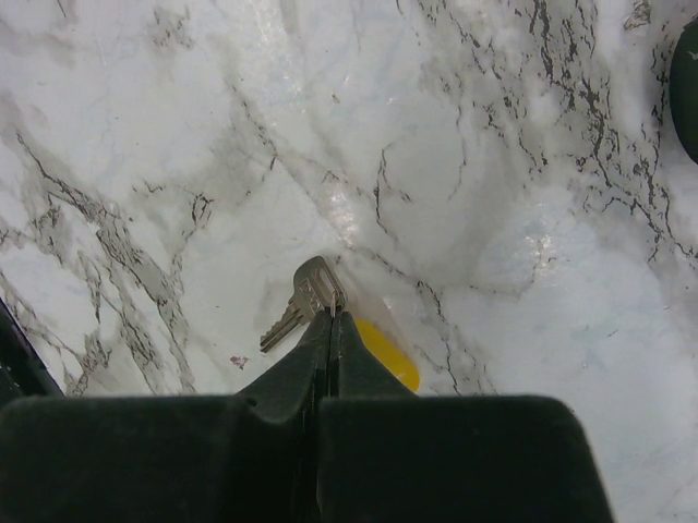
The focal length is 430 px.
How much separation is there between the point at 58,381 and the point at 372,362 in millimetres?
199

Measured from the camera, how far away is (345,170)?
14.7 cm

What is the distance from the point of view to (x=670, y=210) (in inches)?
5.19

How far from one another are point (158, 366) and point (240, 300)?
2.37 inches

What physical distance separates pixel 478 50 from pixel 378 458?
0.418 ft

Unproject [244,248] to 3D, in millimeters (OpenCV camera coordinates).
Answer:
(-42, -6, 167)

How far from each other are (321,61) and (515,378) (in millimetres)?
134

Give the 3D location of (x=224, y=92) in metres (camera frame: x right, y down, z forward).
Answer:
(-0.044, -0.059, 0.145)

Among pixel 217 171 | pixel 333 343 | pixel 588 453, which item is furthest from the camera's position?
pixel 217 171

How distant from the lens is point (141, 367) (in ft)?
0.661

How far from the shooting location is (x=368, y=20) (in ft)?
0.422

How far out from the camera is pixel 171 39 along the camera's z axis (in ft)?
0.467

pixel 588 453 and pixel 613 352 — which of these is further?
pixel 613 352

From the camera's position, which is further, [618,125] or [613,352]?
[613,352]

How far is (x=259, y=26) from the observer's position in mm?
135

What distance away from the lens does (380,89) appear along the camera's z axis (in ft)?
0.444

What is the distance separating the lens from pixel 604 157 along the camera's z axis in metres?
0.130
